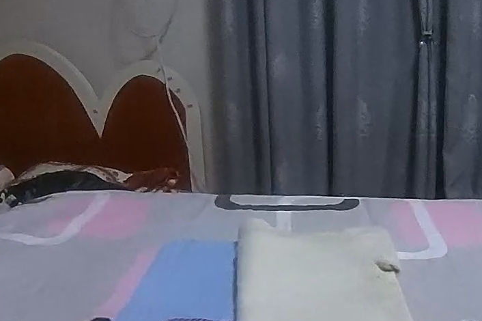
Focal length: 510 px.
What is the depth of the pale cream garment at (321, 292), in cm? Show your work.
True size ≈ 19.4 cm
Endpoints: (236, 292), (402, 292)
Size in pixels = 402 − 236 = 166 px
Depth = focal length × true size ÷ size in pixels = 510 × 19.4 ÷ 166 = 59.6 cm
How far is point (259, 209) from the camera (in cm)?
92.0
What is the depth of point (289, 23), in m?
1.556
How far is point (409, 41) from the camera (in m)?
1.596
